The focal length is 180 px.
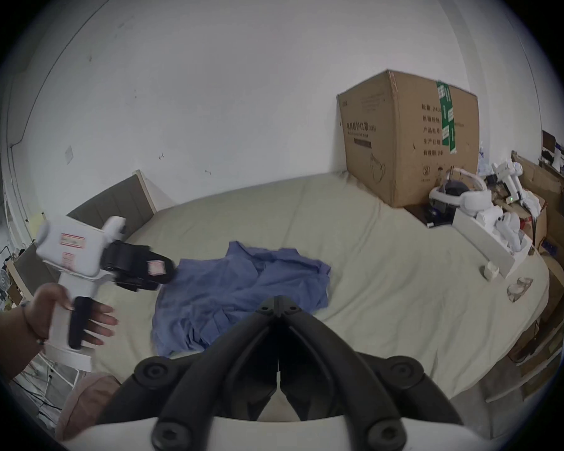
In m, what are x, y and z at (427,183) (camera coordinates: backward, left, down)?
(-0.530, -0.567, -0.164)

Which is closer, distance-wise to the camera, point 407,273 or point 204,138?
point 407,273

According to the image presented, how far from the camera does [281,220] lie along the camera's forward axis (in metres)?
0.66

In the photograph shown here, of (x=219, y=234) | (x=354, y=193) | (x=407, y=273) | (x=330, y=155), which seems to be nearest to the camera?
(x=407, y=273)

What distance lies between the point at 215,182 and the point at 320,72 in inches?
39.71

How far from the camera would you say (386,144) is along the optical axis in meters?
0.55

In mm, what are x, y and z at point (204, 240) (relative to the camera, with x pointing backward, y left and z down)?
(-641, 299, 59)

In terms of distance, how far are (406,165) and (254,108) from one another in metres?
0.89

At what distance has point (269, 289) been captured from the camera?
0.37 m

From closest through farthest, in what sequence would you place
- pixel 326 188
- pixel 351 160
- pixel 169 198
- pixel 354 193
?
1. pixel 354 193
2. pixel 326 188
3. pixel 351 160
4. pixel 169 198

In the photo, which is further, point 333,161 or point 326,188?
point 333,161

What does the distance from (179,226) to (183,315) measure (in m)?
0.60

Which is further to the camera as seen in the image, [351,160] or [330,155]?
[330,155]

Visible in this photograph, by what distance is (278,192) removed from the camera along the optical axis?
0.95m

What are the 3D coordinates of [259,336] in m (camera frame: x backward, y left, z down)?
(-0.072, 0.010, 0.051)

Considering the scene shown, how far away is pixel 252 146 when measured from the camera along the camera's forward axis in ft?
3.45

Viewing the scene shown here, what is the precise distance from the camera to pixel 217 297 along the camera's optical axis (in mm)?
381

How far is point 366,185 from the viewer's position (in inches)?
32.52

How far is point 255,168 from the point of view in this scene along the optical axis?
1124mm

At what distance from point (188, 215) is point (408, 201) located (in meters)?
1.10

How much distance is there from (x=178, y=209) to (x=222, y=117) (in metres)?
0.68

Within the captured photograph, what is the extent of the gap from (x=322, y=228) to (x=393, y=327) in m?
0.37

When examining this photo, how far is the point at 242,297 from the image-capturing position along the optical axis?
362 millimetres
